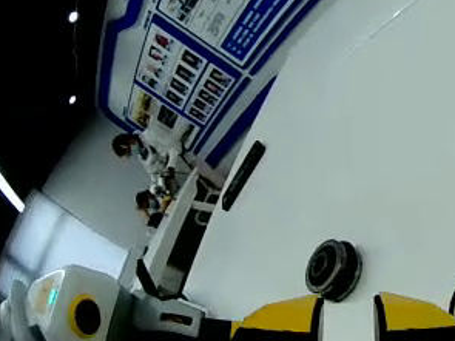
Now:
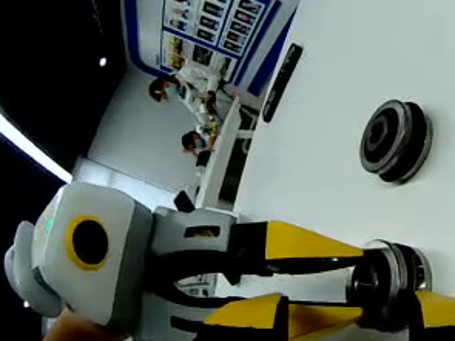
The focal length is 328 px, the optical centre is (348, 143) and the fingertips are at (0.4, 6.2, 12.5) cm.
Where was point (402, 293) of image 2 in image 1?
out of view
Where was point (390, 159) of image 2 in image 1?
[328, 286]
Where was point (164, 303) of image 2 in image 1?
out of view
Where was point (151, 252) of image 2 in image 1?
[131, 326]
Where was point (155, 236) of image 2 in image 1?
[133, 314]
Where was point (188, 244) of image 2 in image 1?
[163, 326]
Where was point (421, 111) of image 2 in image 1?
[354, 250]
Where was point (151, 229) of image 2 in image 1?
[131, 307]
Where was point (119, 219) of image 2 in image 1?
[108, 299]
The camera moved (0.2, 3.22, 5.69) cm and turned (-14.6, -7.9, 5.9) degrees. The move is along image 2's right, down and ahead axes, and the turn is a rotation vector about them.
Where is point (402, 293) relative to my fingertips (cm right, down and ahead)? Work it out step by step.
Same point in image 1: out of view, so can't triangulate
Estimated depth ≈ 12.1 cm
Right of the camera ≈ 2.1 cm
Down from the camera ≈ 6.0 cm
Offset = (right, down, depth) - fingertips = (2.1, 6.0, 12.1) - (0.4, 6.2, 12.5) = (1.7, -0.2, -0.4) cm
Is that point where the fingertips would close? yes
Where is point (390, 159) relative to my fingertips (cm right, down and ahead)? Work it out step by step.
Same point in image 1: (328, 286)
Lens distortion: too large to triangulate
Estimated depth ≈ 16.0 cm
Right of the camera = (x - centre x) * depth / focal length = (390 - 348) * 16.0 / 328 = 2.0 cm
Down from the camera = (y - centre y) * depth / focal length = (159 - 143) * 16.0 / 328 = 0.8 cm
Offset = (right, down, depth) - fingertips = (2.0, 0.8, 16.0) - (0.4, 6.2, 12.5) = (1.6, -5.4, 3.5) cm
Is that point where the fingertips would close? no
